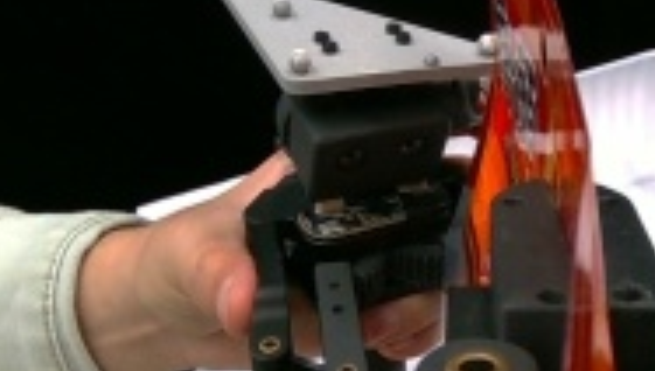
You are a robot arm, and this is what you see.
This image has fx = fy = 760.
**What is the distance between the camera and pixel (166, 33)? Use a full sentence.**
The distance between the lens and pixel (166, 33) is 46.0 inches.

**For pixel (260, 337) and pixel (229, 232), whose distance to the camera is larger? Use a full sentence.**
Depth comparison of pixel (260, 337) and pixel (229, 232): the farther is pixel (229, 232).

**Estimate the distance from the camera to pixel (331, 232). Use a full sentence.**
The estimated depth of pixel (331, 232) from the camera is 9.0 inches.

**Of the two, pixel (166, 208) and pixel (292, 267), which is closest to the camera? Use a full sentence.**
Measured from the camera, the closer of pixel (166, 208) and pixel (292, 267) is pixel (292, 267).

